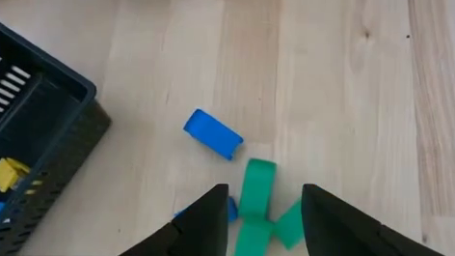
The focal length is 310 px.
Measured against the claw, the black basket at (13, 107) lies left.
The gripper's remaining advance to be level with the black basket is 15cm.
